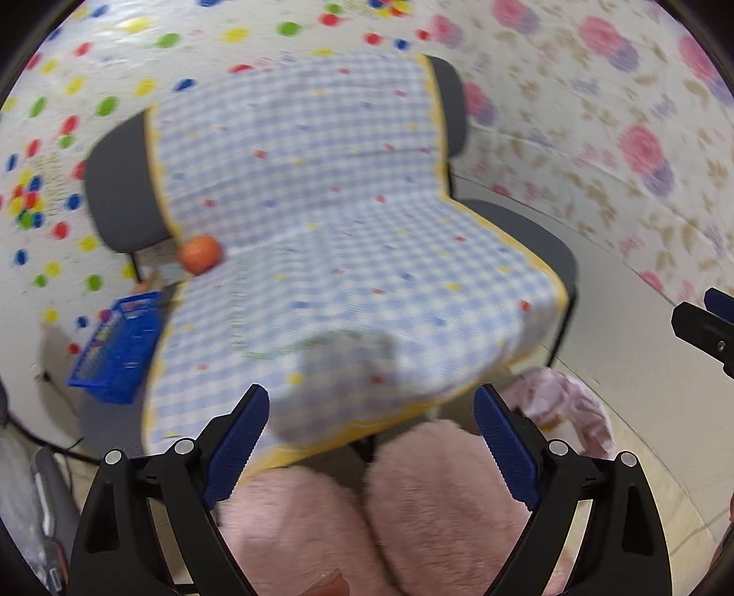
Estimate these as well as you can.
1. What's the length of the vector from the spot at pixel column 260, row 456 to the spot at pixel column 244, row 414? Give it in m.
Roughly 0.193 m.
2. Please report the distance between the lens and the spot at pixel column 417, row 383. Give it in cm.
Looks like 29.4 cm.
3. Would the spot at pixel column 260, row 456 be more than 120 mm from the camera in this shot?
yes
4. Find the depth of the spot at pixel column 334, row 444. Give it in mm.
Looks like 276 mm.
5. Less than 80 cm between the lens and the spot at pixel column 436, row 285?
yes
